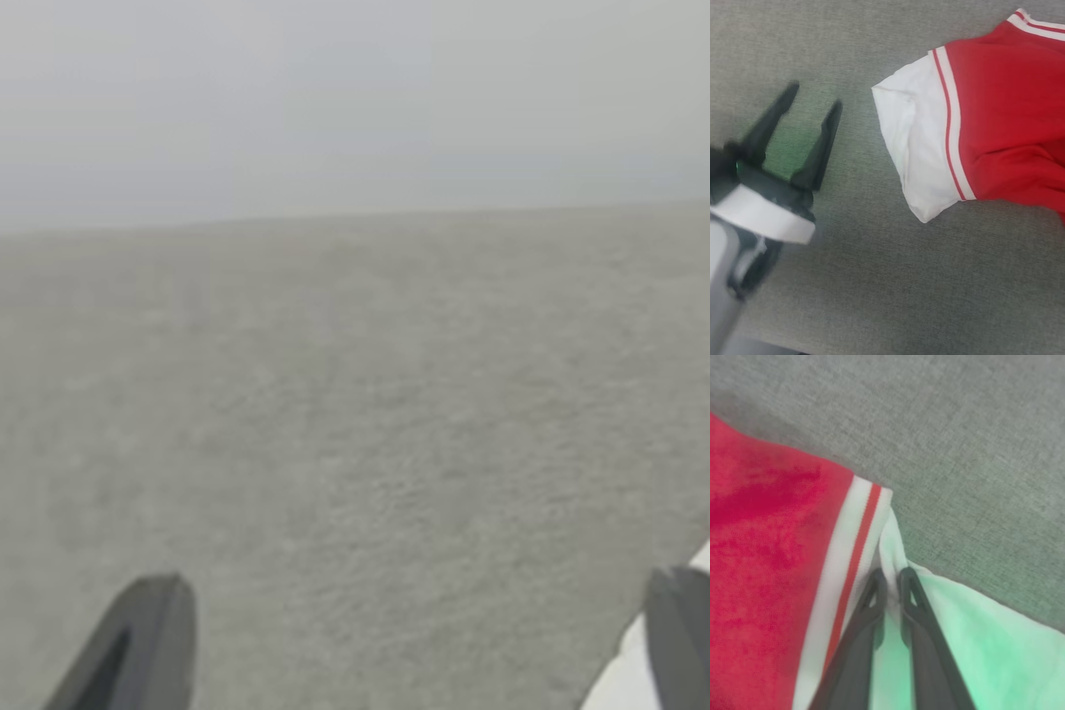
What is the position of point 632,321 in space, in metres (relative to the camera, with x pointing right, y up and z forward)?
(0.074, 0.009, 0.303)

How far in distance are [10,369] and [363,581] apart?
0.109 metres

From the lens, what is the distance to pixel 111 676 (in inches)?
3.68

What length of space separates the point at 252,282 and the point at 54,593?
4.87 inches

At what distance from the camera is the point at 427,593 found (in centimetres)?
21.3

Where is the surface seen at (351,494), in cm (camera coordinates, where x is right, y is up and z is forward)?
(-0.1, -2.9, 23.6)

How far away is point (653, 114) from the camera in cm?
53.8

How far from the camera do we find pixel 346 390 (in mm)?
270

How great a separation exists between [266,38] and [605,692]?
36.2cm

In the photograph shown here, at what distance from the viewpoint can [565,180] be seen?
54.9 centimetres

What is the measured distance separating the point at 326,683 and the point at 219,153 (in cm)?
35.1

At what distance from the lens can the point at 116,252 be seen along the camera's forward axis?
32.9 cm

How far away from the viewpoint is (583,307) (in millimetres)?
309

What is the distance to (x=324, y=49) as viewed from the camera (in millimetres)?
490

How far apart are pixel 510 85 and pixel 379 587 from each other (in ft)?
1.142

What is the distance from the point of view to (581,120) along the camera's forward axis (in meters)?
0.531

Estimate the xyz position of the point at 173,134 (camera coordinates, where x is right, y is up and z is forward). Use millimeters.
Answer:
(-78, 94, 502)
